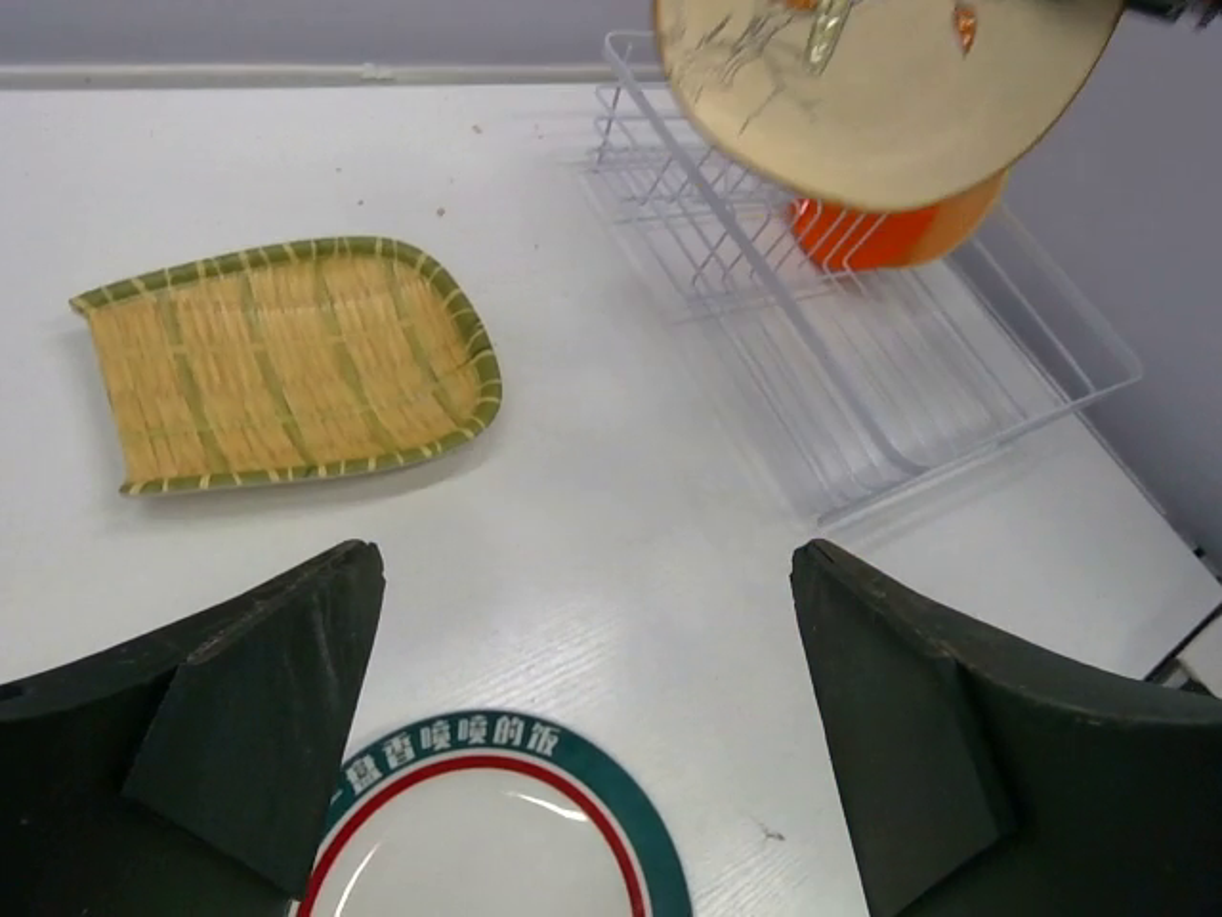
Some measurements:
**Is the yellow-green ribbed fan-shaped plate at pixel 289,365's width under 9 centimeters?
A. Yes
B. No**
B

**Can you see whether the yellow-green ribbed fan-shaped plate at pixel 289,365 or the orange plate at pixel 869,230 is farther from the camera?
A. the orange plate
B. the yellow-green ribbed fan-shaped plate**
A

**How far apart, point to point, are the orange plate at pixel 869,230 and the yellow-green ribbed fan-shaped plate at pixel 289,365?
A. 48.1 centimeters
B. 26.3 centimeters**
A

